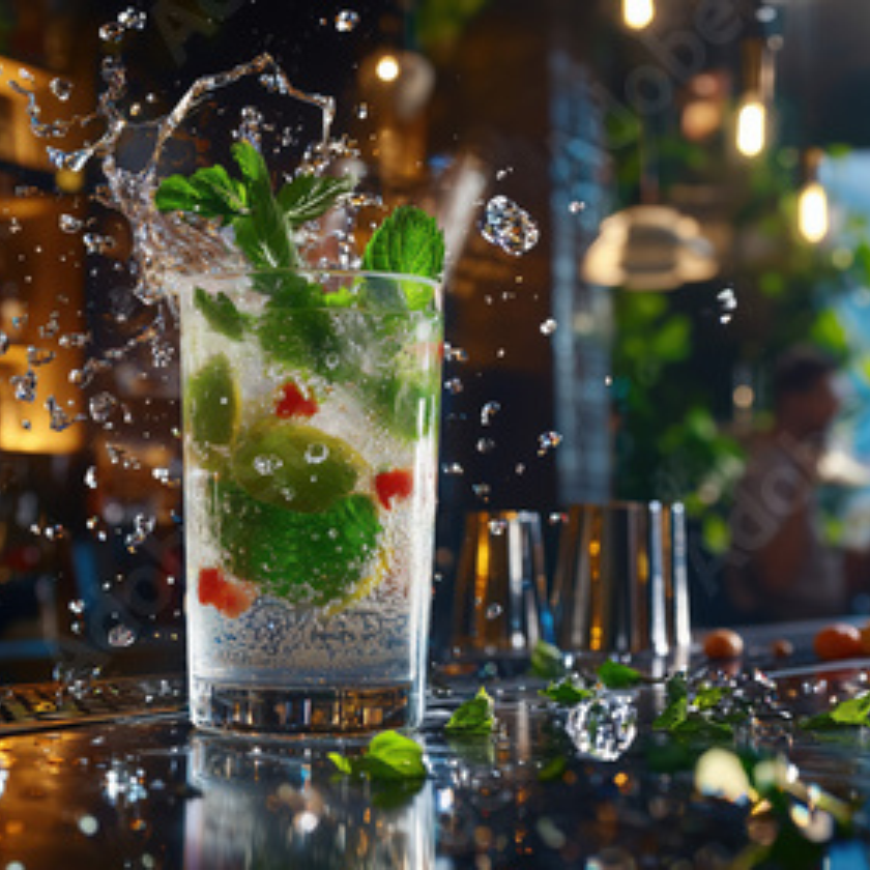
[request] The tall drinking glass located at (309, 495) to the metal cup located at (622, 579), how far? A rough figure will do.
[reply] 528 millimetres
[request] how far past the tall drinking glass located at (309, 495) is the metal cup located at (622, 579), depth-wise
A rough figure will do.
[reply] 486 millimetres
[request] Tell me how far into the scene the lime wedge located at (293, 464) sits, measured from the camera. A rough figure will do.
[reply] 875 millimetres
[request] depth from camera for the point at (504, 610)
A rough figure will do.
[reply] 1305 millimetres
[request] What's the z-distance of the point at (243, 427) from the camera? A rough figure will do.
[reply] 891 millimetres
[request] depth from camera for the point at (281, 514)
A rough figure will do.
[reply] 879 millimetres
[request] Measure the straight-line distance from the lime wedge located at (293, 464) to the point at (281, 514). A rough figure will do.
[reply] 20 millimetres
